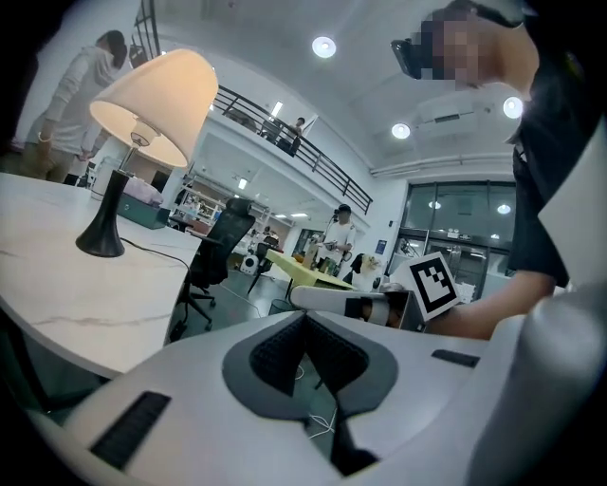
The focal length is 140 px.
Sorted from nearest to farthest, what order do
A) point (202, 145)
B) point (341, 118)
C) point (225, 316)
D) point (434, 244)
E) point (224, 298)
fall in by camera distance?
point (225, 316) < point (224, 298) < point (202, 145) < point (434, 244) < point (341, 118)

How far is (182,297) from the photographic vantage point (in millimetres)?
930

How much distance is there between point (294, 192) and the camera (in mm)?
4113

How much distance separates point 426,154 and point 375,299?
18.481ft

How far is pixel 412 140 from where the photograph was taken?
3193 mm

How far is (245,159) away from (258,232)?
1.833 metres

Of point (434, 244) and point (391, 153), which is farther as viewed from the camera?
point (391, 153)

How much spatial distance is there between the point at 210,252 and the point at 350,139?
520.4 centimetres

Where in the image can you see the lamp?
(153, 100)

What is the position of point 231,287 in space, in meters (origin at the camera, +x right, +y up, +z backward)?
(-1.058, -0.659, -1.943)

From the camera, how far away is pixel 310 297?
0.147 metres

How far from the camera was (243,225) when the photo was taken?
119.5 centimetres

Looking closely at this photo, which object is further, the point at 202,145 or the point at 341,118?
the point at 341,118

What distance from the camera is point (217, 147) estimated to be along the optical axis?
2715 mm

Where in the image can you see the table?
[76,294]

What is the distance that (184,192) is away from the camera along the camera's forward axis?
8.170 ft

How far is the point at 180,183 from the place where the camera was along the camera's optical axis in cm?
209.3

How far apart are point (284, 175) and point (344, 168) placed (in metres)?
2.254

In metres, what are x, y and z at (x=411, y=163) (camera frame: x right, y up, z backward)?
(3.357, 2.467, -3.555)
